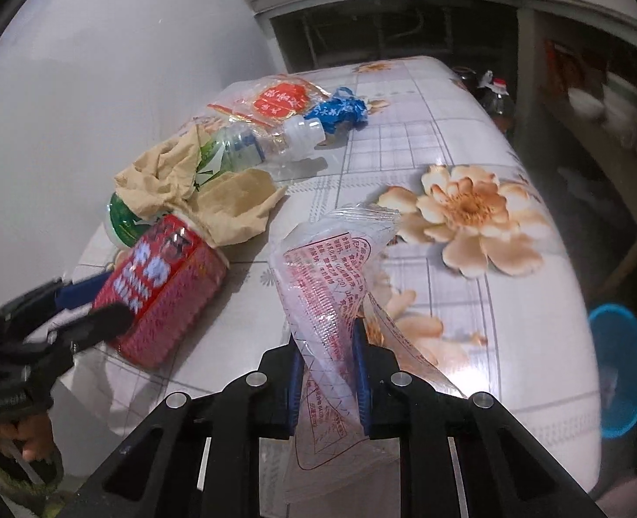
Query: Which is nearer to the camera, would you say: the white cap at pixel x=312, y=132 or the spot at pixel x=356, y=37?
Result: The white cap at pixel x=312, y=132.
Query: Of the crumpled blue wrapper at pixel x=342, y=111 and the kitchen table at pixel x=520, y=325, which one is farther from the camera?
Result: The crumpled blue wrapper.
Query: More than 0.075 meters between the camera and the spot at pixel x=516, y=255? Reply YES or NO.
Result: YES.
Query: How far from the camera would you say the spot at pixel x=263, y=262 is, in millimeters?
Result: Approx. 191 millimeters.
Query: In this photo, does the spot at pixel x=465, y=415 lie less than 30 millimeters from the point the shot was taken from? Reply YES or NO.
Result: NO.
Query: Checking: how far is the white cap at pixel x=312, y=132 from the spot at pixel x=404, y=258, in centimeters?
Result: Approx. 13.1 centimeters.
